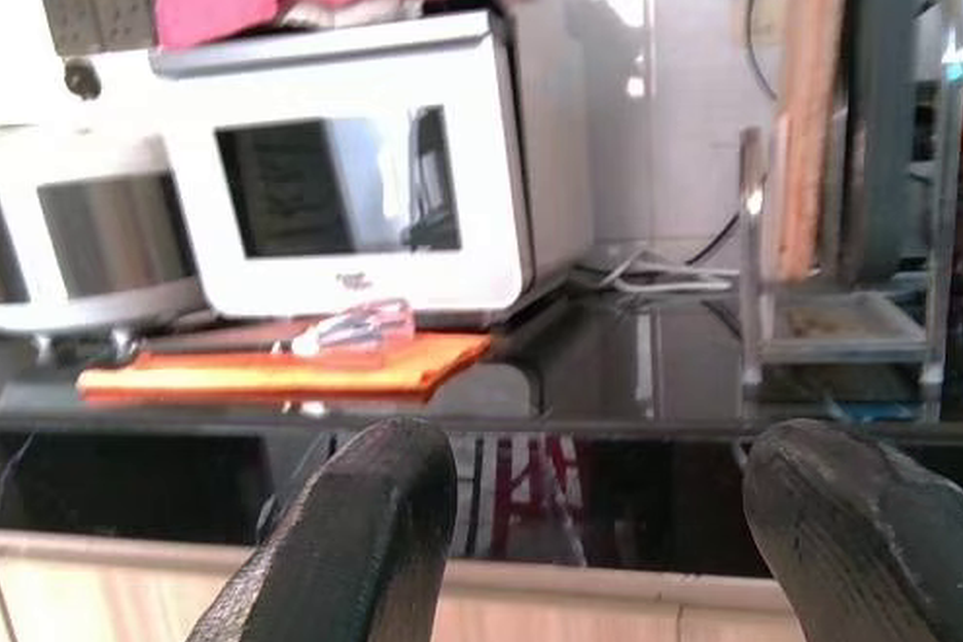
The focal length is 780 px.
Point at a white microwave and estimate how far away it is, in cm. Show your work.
Pixel: (471, 94)
Endpoints: (359, 27), (414, 307)
Apparent size = √((414 − 359)² + (307 − 27)²) = 285 px
True size ≈ 22.1 cm
Distance from the camera = focal length × true size / apparent size = 780 × 22.1 / 285 = 60.5 cm
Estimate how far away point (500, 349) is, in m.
0.659
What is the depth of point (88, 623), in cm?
61.2
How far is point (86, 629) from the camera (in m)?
0.616
